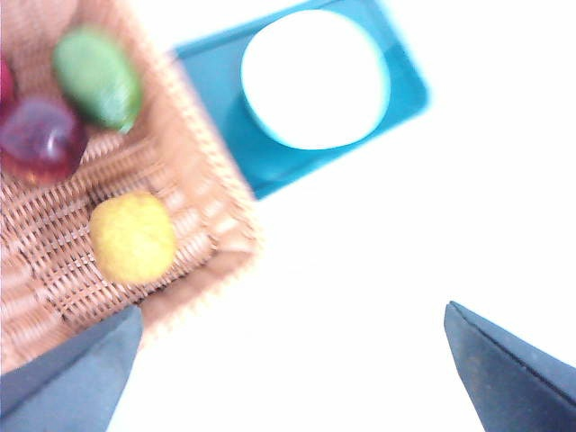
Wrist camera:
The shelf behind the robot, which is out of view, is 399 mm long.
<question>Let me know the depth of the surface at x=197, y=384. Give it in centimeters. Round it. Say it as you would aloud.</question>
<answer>thirty-five centimetres</answer>
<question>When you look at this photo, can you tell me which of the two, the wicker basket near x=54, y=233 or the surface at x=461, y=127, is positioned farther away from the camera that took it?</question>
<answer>the surface at x=461, y=127</answer>
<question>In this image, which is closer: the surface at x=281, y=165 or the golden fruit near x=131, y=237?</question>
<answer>the golden fruit near x=131, y=237</answer>
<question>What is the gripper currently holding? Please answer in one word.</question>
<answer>Nothing</answer>
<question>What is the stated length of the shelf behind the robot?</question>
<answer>399 mm</answer>
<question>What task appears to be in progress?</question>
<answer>Possibly moving produce</answer>
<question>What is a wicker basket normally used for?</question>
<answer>It is normally used for storing or carrying items.</answer>
